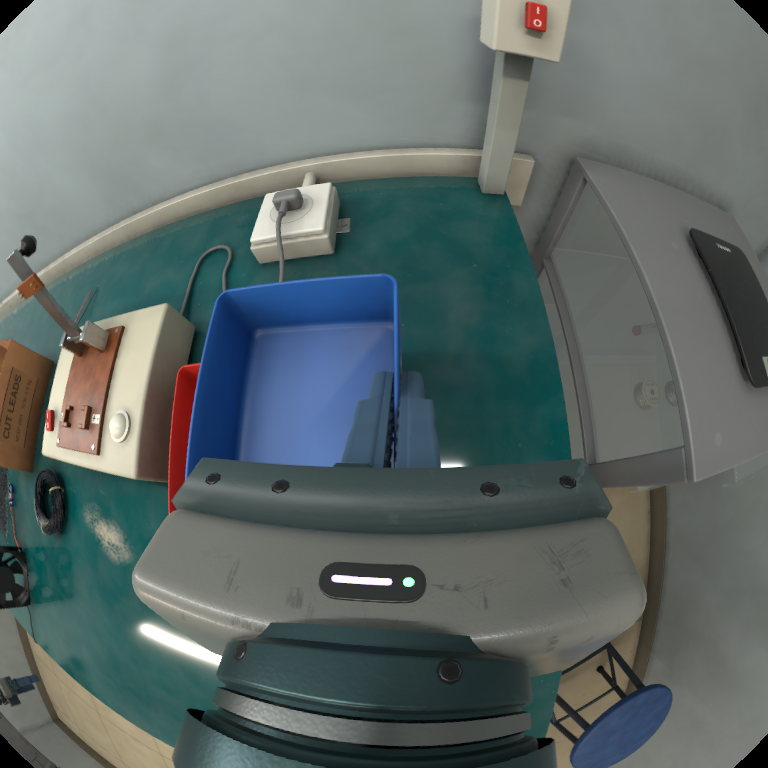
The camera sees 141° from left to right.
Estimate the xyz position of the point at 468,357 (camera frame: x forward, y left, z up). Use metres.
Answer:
(0.269, -0.075, 0.023)

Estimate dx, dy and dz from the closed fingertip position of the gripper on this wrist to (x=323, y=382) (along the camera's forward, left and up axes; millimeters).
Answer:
(25, 44, 3)

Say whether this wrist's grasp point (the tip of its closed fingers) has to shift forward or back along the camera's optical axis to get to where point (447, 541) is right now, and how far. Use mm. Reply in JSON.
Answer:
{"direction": "back", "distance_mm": 109}

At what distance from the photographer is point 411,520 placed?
61 mm

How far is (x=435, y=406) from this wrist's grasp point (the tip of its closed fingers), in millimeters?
102

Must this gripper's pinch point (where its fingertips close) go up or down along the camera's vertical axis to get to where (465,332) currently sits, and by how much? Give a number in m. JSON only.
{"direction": "up", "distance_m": 0.049}

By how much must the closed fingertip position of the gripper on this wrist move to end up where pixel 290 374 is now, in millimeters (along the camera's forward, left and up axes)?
(29, 67, 8)

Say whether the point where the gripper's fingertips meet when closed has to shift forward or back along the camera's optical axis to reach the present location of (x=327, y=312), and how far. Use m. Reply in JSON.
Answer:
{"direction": "forward", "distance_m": 0.023}

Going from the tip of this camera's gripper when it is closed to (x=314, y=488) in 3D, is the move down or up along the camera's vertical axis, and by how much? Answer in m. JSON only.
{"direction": "down", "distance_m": 0.023}

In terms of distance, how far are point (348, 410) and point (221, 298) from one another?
101mm

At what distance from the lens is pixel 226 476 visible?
0.244ft

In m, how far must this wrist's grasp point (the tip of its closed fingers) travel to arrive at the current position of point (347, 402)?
0.036

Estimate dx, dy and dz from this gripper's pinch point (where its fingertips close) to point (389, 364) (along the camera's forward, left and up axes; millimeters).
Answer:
(25, 4, 14)

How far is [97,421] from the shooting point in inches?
8.30

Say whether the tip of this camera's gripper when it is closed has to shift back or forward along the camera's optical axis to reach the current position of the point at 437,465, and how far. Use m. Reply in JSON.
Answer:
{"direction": "back", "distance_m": 0.069}

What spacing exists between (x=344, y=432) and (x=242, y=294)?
100mm

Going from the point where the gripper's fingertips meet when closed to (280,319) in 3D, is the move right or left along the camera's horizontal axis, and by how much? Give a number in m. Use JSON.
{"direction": "left", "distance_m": 0.075}

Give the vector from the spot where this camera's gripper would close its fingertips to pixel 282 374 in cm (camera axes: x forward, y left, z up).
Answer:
(2.9, 7.2, 0.8)

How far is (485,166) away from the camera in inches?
11.74

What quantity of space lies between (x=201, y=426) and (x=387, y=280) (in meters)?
0.124
